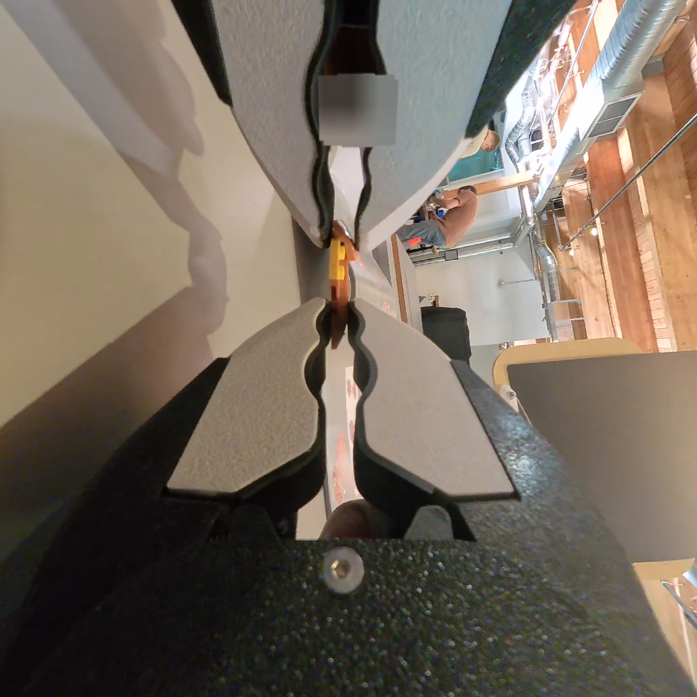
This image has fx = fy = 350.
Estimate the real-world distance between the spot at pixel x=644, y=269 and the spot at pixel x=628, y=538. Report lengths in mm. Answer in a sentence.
The vector from the spot at pixel x=644, y=269 to the spot at pixel x=628, y=538 has a length of 5714 millimetres.
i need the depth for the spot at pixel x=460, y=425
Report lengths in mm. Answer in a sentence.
From the viewpoint of this photo, the spot at pixel x=460, y=425 is 79 millimetres away.
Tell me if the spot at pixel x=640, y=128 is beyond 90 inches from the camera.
yes
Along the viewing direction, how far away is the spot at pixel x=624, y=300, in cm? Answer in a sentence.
From the viewpoint of this photo, the spot at pixel x=624, y=300 is 494.8 centimetres away.
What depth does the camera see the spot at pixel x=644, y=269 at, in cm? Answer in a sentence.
The spot at pixel x=644, y=269 appears at a camera distance of 475.5 centimetres.
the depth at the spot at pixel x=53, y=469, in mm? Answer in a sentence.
In this image, the depth of the spot at pixel x=53, y=469 is roughly 86 millimetres.
